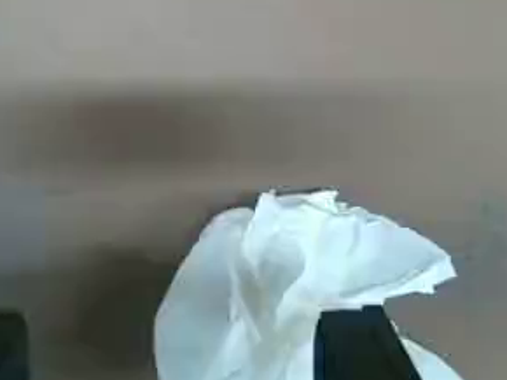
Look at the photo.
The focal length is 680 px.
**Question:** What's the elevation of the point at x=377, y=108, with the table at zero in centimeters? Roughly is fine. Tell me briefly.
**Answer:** It's 0 cm up.

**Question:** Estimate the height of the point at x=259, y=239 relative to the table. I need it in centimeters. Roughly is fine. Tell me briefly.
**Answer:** It's 3 cm up.

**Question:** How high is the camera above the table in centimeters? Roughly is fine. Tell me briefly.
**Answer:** It's 25 cm up.

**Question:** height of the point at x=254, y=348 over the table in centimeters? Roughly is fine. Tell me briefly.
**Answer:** Its height is 5 cm.

